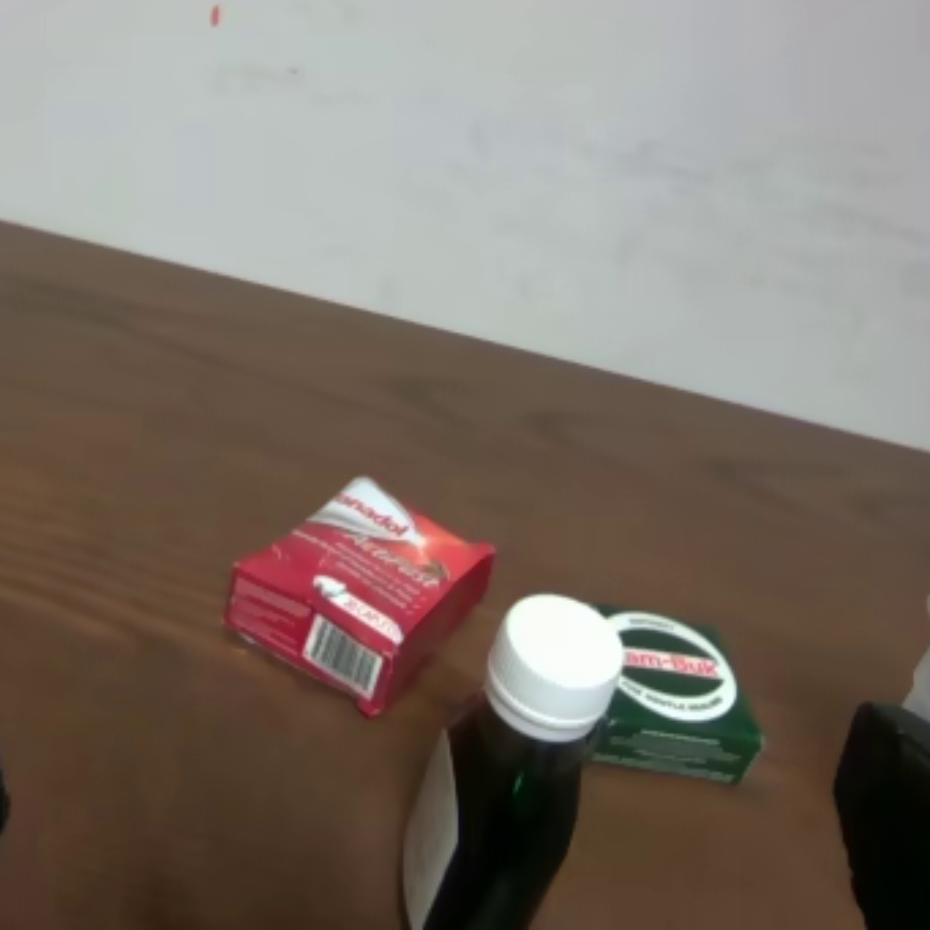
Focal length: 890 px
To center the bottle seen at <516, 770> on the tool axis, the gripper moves 2.8 cm right and 9.0 cm down.
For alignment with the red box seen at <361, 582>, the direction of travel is left.
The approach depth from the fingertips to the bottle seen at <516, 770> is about 8.3 cm.
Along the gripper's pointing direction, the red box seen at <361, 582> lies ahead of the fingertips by 19.7 cm.
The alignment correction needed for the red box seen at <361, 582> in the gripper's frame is 1.4 cm left and 11.6 cm down.
